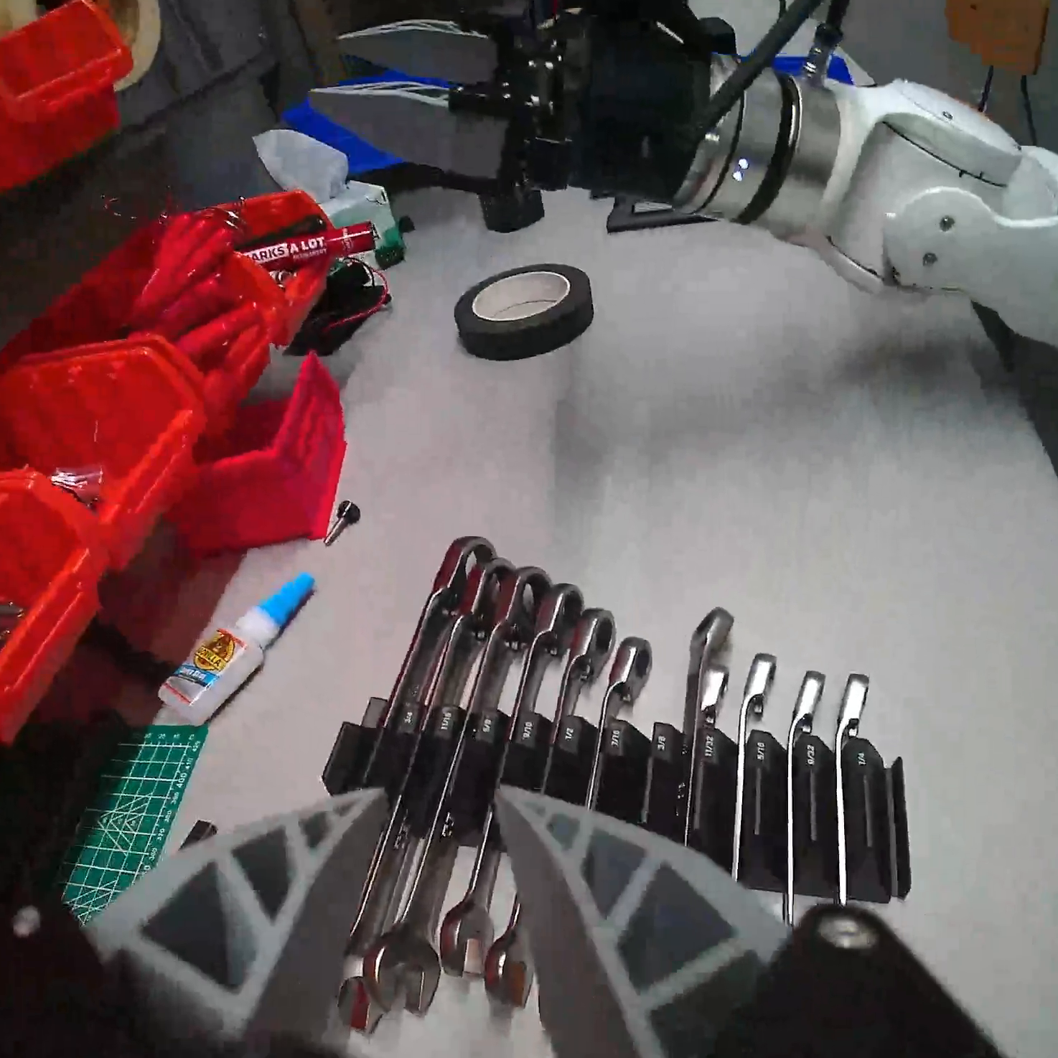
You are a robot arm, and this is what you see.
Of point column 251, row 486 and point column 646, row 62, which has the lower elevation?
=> point column 251, row 486
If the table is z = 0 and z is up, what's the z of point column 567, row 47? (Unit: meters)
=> 0.225
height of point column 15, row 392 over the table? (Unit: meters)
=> 0.148
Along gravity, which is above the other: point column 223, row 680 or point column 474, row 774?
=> point column 474, row 774
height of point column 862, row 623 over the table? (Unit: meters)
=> 0.000
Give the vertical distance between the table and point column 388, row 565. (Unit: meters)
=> 0.000
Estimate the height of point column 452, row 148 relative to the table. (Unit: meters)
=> 0.204
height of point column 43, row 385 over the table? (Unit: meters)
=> 0.148
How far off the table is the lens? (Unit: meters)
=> 0.278
